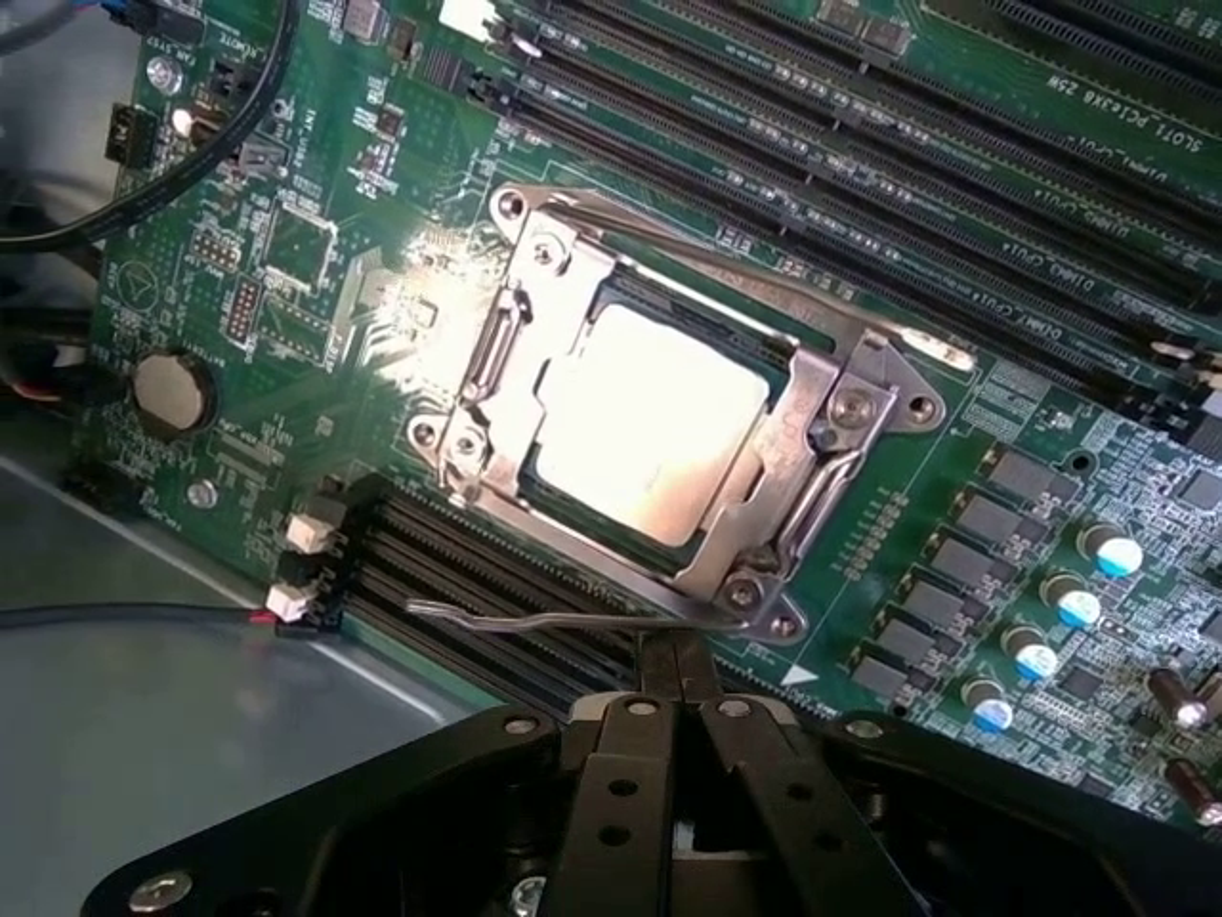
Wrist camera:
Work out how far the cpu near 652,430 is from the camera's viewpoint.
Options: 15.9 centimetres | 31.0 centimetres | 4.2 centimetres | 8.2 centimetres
15.9 centimetres

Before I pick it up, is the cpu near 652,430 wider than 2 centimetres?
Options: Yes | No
Yes

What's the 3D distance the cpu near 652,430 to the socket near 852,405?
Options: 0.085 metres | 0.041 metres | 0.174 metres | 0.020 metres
0.041 metres

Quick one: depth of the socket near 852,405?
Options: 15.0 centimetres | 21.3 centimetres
15.0 centimetres

